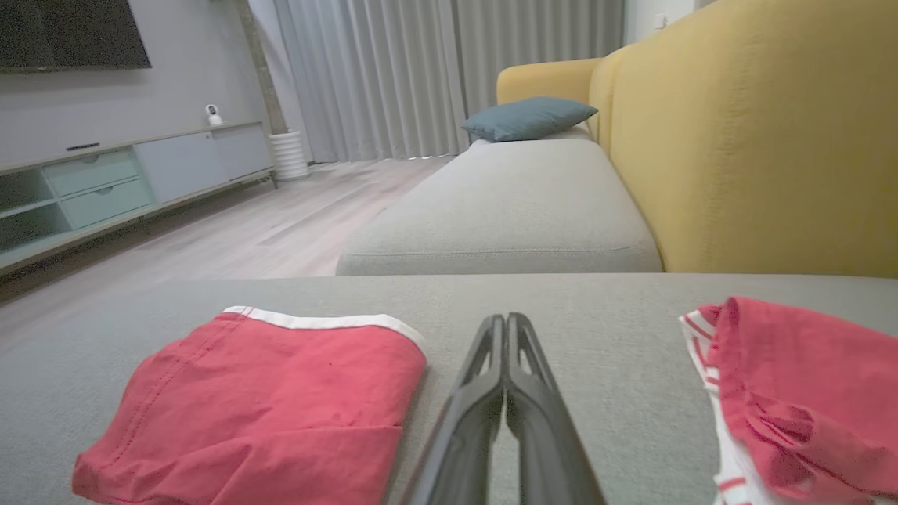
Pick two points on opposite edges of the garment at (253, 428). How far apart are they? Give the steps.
Physical size ≈ 14.8 cm
Opposite edges: (112, 420), (400, 437)
Apparent size = √((400 - 112)² + (437 - 420)²) = 289 px
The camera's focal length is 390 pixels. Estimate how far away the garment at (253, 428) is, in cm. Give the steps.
Distance from the camera = focal length × physical size / apparent size = 390 × 14.8 / 289 = 20.0 cm
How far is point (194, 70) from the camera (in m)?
2.53
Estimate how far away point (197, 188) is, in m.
2.27
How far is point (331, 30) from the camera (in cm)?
335.5
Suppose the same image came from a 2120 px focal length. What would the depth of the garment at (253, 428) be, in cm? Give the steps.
Distance from the camera = focal length × physical size / apparent size = 2120 × 14.8 / 289 = 108.6 cm
